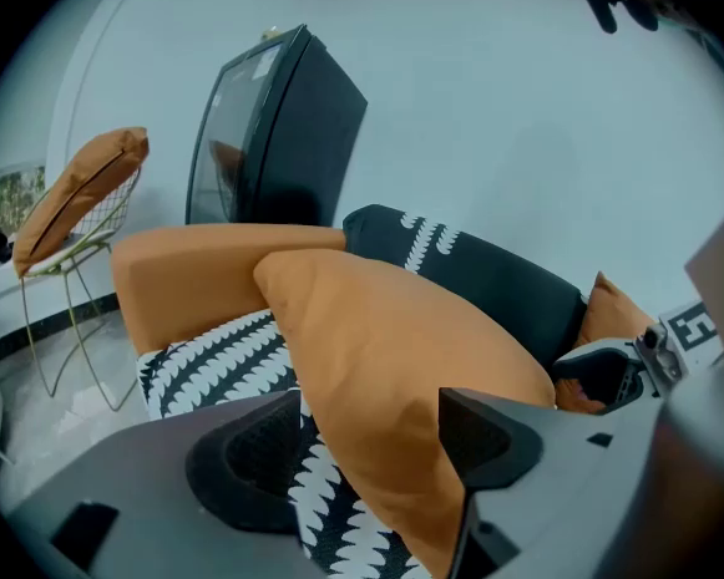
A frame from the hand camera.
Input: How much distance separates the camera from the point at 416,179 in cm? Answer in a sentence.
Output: The point at 416,179 sits 56.5 cm from the camera.
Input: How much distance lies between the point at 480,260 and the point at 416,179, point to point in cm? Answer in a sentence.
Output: The segment joining the point at 480,260 and the point at 416,179 has a length of 33.7 cm.
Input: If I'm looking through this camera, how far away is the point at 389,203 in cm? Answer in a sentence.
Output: Seen from the camera, the point at 389,203 lies at a depth of 63.0 cm.
